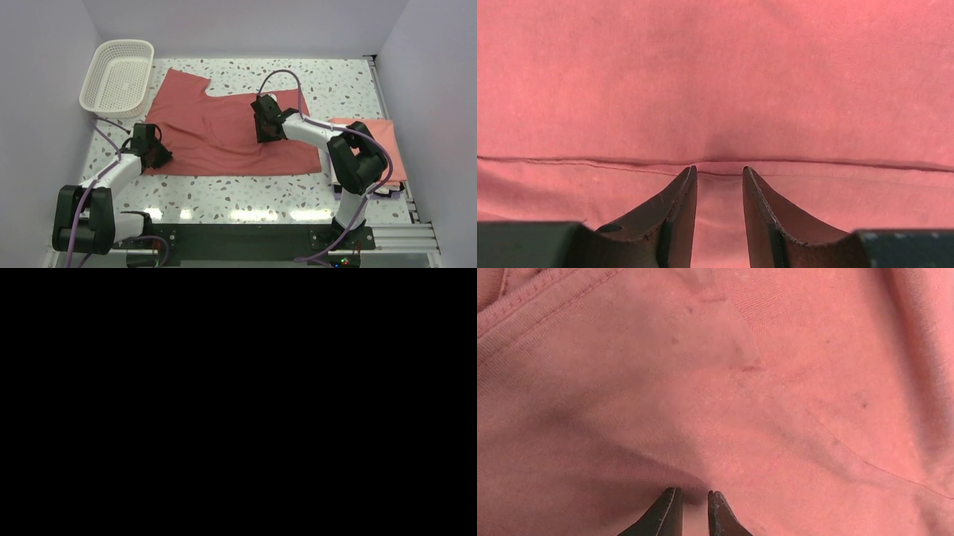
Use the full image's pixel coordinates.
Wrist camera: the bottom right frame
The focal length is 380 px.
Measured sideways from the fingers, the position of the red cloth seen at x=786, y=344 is 0.037 m to the right.
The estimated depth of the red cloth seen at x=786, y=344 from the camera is 0.150 m.
